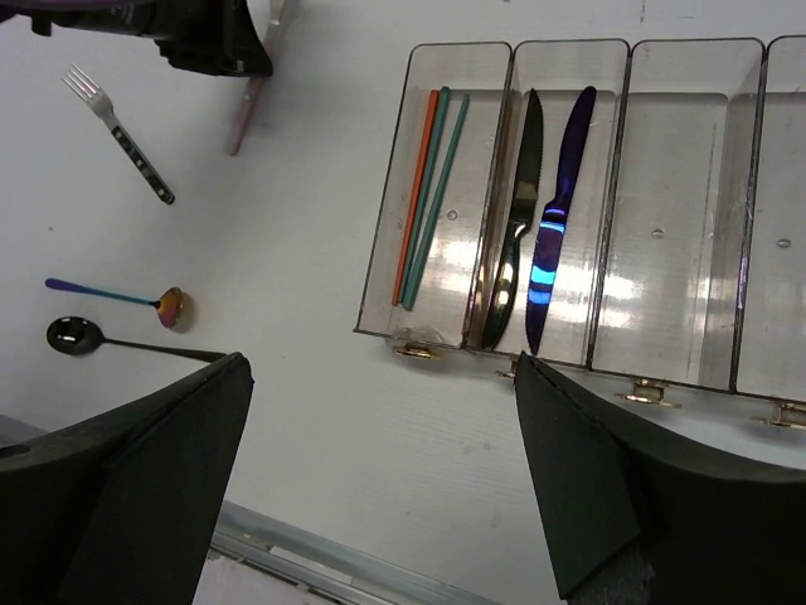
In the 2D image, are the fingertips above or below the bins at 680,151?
The fingertips appear below the bins at 680,151 in the 2D image.
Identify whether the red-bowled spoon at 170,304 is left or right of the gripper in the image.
Compared with the jaws, the red-bowled spoon at 170,304 is off to the left.
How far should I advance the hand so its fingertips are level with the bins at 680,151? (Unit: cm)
The bins at 680,151 lies ahead of the gripper tips, along the gripper axis, by 24.3 centimetres.
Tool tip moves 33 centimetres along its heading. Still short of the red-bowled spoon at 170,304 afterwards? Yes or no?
No.
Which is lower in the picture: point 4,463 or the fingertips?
In the picture, point 4,463 appears lower than the fingertips.
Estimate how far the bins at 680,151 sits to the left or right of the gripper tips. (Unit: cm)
The side offset from the fingertips to the bins at 680,151 works out to 21.2 centimetres right.
